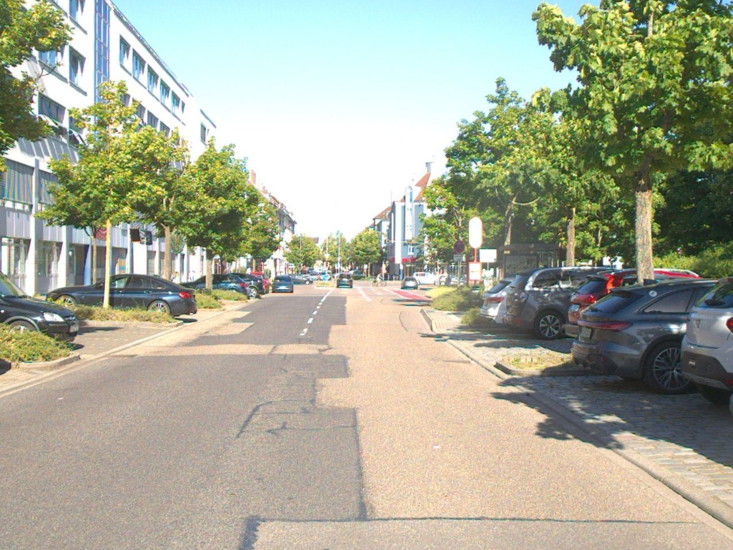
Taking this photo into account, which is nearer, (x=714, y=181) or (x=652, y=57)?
(x=652, y=57)

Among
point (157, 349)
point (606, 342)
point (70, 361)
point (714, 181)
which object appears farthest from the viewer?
point (714, 181)

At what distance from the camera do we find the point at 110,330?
933 inches

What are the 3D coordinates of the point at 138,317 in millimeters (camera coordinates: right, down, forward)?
(-6611, 1194, 26819)

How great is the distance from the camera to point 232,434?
8616 millimetres

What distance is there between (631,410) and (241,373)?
584 cm

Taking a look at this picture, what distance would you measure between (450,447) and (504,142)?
29208mm

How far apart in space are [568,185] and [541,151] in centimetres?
206

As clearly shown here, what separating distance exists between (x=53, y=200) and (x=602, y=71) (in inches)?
1606

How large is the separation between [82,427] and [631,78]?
9493mm

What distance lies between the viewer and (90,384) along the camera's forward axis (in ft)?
41.5

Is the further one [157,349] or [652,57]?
[157,349]

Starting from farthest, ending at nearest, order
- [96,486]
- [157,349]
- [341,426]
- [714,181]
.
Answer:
[714,181], [157,349], [341,426], [96,486]

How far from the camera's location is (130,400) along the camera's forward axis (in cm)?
1086

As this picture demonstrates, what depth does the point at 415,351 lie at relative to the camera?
724 inches

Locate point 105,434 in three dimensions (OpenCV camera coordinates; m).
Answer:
(-2.45, 1.42, 8.64)

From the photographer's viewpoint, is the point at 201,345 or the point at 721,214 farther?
the point at 721,214

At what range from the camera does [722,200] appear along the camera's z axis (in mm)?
44181

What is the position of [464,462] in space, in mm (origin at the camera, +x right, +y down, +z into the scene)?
(798, 1455, 7546)

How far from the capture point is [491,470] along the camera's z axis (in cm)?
734

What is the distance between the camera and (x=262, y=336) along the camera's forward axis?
21958 mm

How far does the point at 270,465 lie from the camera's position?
7.33 metres

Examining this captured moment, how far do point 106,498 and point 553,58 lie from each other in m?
11.9
